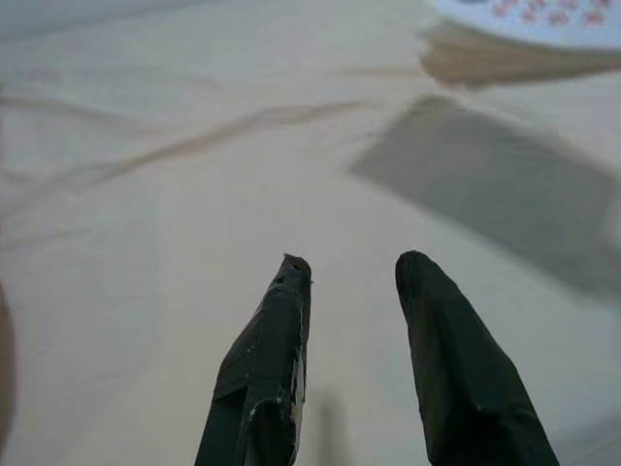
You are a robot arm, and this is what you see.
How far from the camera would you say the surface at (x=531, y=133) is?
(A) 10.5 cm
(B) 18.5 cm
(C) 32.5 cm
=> C
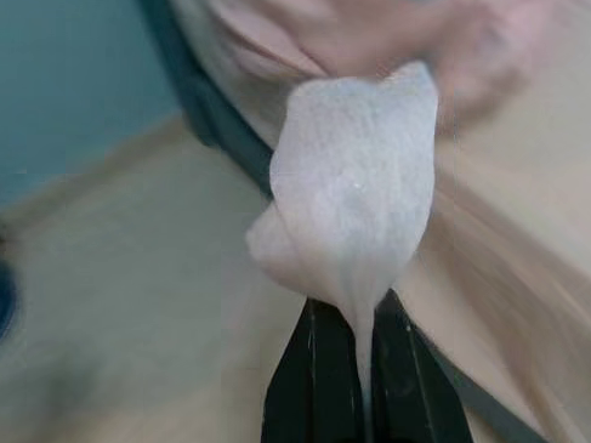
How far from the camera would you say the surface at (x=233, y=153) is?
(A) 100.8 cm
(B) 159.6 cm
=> A
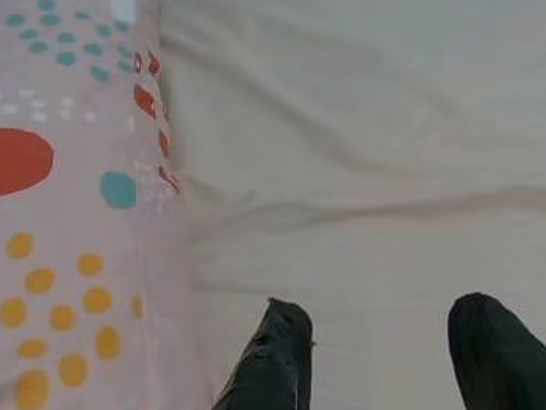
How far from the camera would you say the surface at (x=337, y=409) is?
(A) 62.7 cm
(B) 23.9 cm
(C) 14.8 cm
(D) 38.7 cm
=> D
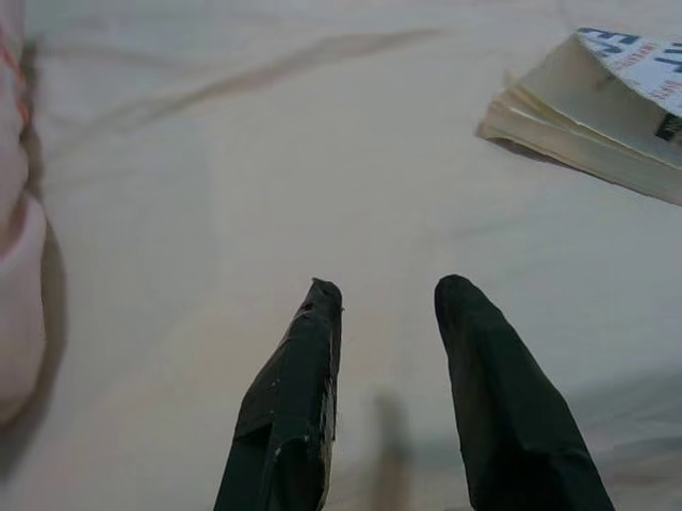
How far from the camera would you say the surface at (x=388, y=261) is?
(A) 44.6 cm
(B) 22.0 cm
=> B
